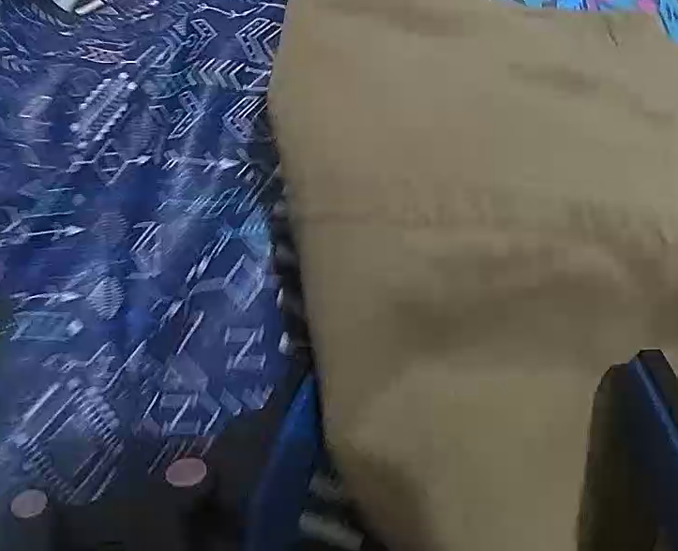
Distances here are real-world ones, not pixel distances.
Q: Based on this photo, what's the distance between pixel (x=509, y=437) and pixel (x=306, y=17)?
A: approximately 4in
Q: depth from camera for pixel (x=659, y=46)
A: approximately 6in
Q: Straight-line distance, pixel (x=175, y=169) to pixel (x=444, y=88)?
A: approximately 3in
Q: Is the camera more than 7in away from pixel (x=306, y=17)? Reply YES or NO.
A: NO
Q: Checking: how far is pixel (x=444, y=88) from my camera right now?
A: approximately 5in
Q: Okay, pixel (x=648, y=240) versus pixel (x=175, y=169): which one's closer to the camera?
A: pixel (x=648, y=240)
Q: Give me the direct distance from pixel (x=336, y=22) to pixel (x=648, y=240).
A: approximately 3in
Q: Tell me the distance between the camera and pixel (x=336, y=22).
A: approximately 5in
